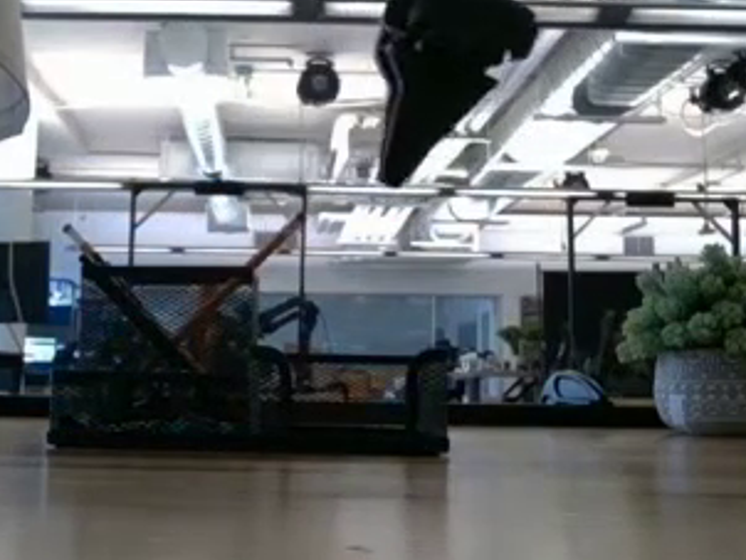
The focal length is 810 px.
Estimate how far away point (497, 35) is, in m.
0.362
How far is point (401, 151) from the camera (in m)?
0.447
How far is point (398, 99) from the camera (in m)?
0.434
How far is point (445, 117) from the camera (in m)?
0.435
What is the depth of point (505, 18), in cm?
36.0
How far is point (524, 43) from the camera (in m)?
0.363
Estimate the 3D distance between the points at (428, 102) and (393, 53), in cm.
3.8
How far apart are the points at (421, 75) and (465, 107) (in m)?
0.029
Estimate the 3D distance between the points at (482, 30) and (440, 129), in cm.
8.1
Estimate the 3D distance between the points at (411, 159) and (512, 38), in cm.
9.9
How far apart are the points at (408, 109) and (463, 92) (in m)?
0.030
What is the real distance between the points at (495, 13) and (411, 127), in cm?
8.9
